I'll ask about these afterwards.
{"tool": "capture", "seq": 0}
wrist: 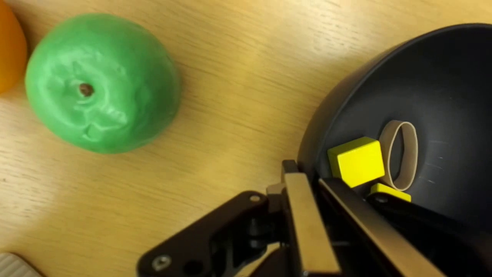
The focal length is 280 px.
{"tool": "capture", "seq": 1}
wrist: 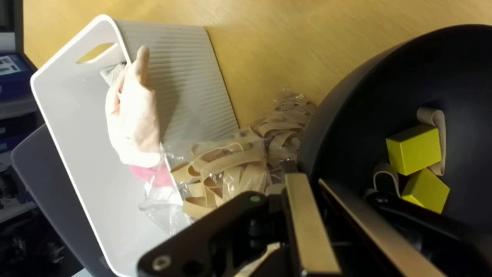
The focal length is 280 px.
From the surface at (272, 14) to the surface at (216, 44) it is 11.0 centimeters.
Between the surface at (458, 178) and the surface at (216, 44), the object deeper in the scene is the surface at (216, 44).
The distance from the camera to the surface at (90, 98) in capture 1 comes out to 56.1 centimeters.
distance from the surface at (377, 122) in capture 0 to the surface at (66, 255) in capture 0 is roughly 26.9 centimeters
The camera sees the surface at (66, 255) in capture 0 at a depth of 23.7 centimeters.
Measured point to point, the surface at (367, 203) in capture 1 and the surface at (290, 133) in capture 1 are 19.3 centimeters apart.
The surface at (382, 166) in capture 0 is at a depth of 19.6 centimeters.
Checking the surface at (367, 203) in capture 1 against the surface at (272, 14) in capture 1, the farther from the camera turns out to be the surface at (272, 14) in capture 1.
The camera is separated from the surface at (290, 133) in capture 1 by 30.2 centimeters.
